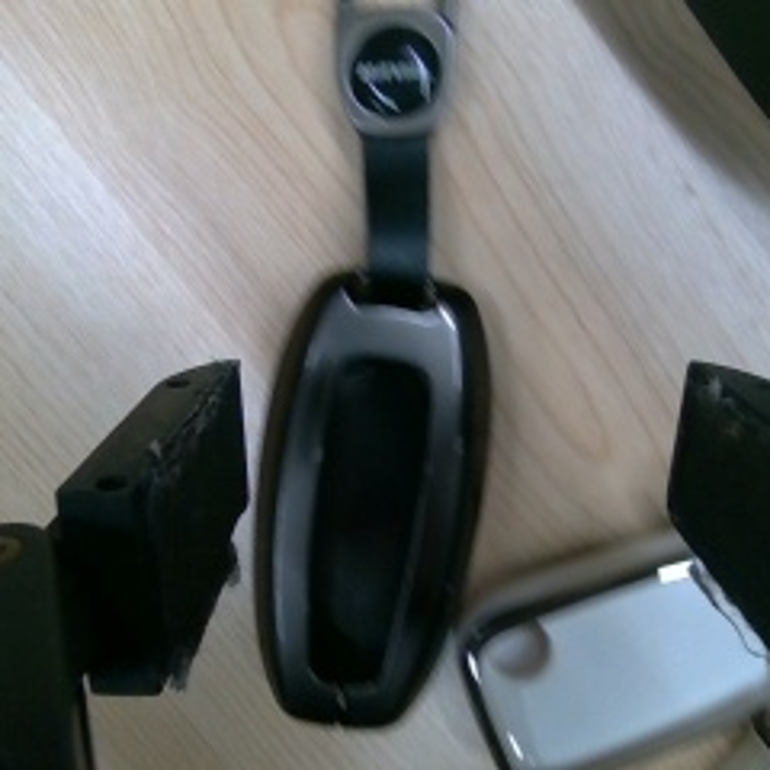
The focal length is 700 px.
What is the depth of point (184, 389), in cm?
8.8
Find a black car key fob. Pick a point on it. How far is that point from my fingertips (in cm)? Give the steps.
Where the fingertips would meet: pixel (458, 425), depth ~ 11.2 cm
Black car key fob: pixel (376, 421), depth ~ 12.0 cm
Ahead = object depth - fingertip depth = 12.0 - 11.2 = 0.8 cm
Right of the fingertips ~ -1.3 cm
Down from the fingertips ~ 0.0 cm
Total distance = sqrt(ahead**2 + right**2 + down**2) = sqrt(0.8**2 + (-1.3)**2 + 0.0**2) = 1.5 cm
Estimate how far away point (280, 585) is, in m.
0.13
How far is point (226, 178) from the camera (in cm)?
12.9
